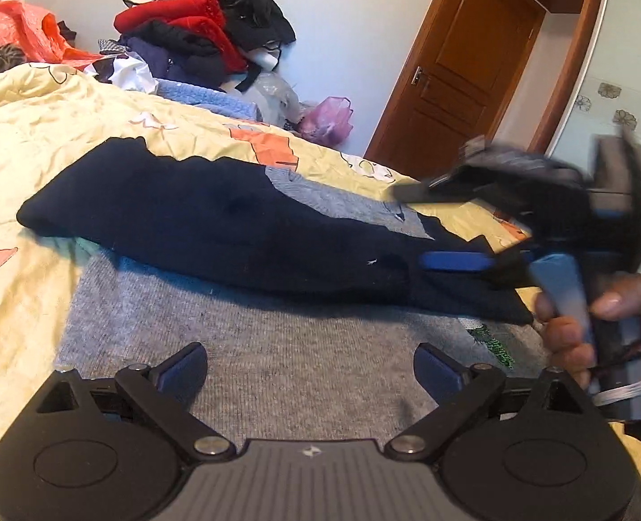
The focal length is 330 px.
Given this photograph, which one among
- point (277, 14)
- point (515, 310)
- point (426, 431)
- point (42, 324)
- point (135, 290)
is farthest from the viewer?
point (277, 14)

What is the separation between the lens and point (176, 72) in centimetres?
114.4

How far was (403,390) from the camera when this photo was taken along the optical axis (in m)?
0.17

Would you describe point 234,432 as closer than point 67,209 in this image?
Yes

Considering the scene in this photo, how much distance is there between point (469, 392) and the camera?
0.254ft

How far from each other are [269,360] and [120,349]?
0.07 metres

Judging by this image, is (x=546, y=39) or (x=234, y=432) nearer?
(x=234, y=432)

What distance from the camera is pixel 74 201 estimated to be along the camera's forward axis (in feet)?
0.57

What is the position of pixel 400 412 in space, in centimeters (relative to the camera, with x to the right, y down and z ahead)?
(4.1, 7.7, 15.4)

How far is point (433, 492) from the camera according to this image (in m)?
0.04

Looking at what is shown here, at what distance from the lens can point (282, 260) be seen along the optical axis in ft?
0.67

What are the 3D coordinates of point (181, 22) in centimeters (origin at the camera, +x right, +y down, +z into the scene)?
(-58.0, -102.2, 107.0)

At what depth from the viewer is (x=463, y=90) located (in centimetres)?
205.1

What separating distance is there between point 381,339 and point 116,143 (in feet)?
0.87

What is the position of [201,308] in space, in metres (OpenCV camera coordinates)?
(-0.060, 0.024, 0.160)

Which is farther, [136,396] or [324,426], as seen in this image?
[324,426]

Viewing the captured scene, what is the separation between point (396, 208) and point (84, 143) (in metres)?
0.38

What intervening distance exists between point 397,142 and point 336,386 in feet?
7.63

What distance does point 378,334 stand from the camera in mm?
201

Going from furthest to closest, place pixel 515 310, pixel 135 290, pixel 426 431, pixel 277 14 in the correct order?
pixel 277 14 > pixel 515 310 > pixel 135 290 > pixel 426 431

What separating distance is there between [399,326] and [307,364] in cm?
8.2

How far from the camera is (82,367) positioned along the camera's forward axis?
0.10 metres

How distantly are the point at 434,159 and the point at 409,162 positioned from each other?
0.20m
